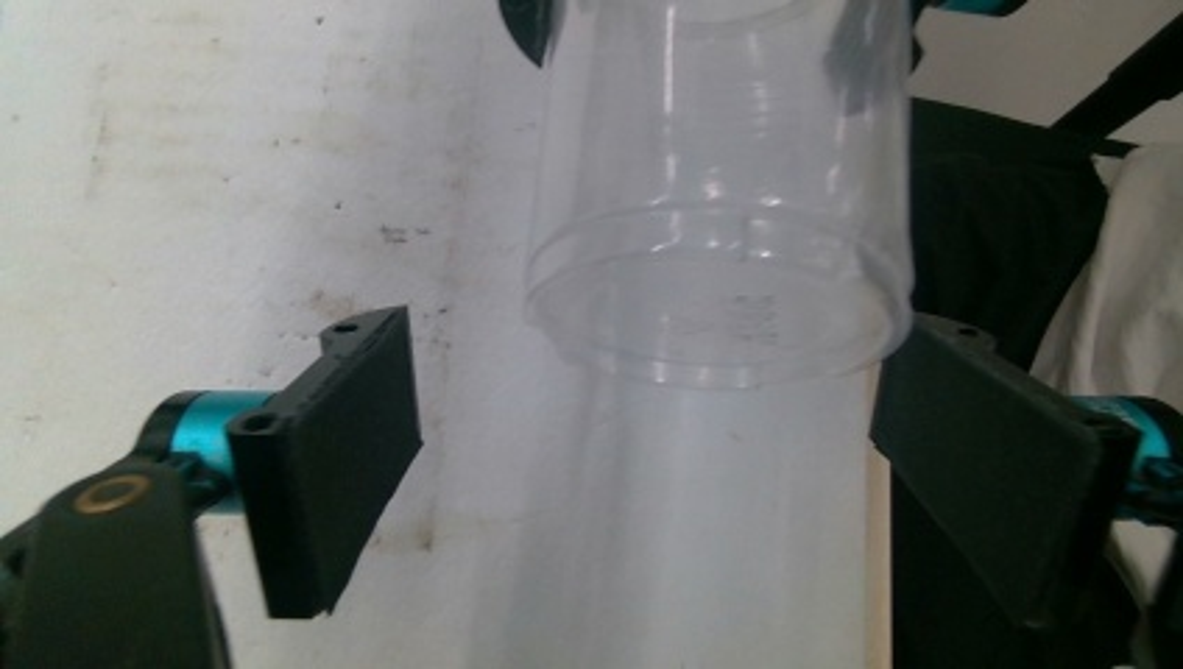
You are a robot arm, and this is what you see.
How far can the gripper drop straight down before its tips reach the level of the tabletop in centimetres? approximately 8.6 cm
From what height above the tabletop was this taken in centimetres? approximately 19.8 cm
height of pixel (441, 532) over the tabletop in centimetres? approximately 0.0 cm
